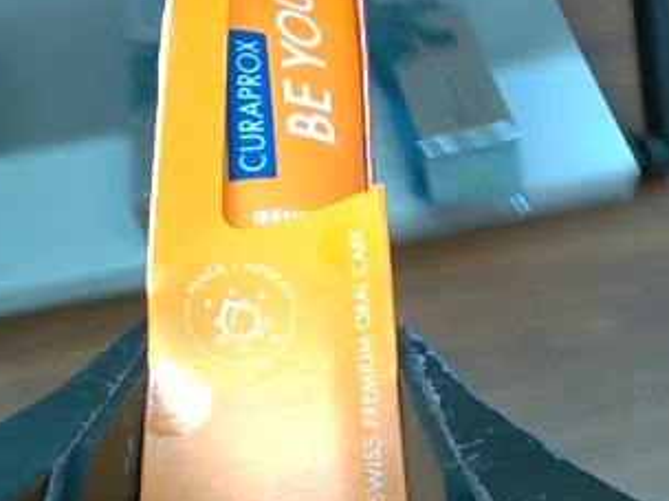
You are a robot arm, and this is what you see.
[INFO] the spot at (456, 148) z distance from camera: 40.3 centimeters
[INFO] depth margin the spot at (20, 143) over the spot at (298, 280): 33.1 centimeters
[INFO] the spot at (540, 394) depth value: 41.3 centimeters
